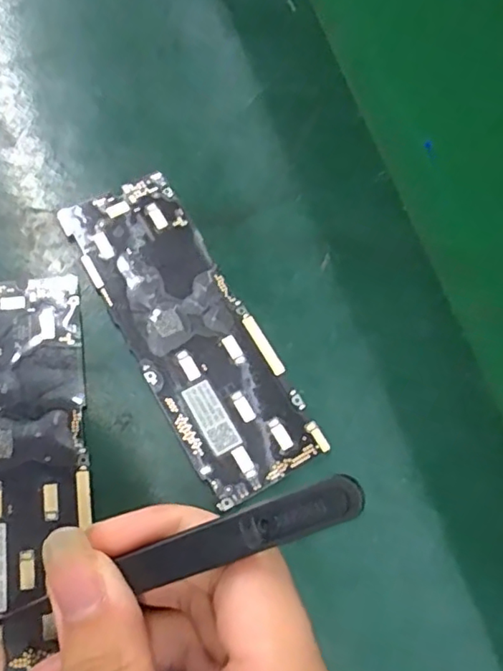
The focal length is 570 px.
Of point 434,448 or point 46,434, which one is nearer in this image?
point 46,434

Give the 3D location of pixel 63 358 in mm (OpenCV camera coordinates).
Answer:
(-67, 8, 196)

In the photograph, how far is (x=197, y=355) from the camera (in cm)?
20.4

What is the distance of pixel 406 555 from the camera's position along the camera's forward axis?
194mm

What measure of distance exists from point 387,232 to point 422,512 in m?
0.11

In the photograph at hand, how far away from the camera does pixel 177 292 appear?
0.21 m

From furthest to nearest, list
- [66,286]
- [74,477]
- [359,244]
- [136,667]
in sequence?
[359,244], [66,286], [74,477], [136,667]

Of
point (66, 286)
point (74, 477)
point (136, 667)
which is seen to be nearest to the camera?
point (136, 667)

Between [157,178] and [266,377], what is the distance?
9.1 centimetres

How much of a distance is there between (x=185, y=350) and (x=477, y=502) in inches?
4.43

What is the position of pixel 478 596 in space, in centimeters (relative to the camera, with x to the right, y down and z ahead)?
(7.2, 8.4, 19.2)

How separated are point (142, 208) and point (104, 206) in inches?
0.58

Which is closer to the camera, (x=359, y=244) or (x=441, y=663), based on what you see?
(x=441, y=663)

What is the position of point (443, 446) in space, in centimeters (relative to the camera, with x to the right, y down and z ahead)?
(6.6, 3.9, 20.8)

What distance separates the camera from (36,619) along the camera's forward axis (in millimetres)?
165

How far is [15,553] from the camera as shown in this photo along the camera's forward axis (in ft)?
0.56

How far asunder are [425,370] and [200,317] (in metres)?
0.09

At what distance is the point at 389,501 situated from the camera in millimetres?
199

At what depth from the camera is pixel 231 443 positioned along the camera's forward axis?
19.5cm

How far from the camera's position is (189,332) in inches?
8.17

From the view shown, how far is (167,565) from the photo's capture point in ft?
0.46

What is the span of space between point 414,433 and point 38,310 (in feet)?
0.46

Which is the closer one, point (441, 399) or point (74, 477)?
point (74, 477)
